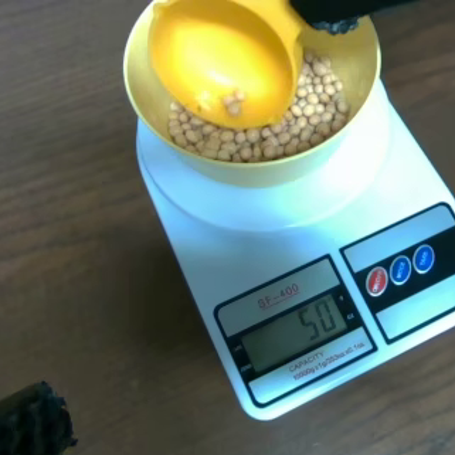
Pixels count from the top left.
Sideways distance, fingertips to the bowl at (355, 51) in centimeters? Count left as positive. -3.4
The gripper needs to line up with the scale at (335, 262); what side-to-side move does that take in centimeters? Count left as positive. -2.6
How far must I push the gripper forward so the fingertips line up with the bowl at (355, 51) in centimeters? 18.2
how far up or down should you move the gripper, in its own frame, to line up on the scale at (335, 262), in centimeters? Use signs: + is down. 3.8
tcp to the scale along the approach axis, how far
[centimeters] 14.6
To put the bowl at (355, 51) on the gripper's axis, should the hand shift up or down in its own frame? up
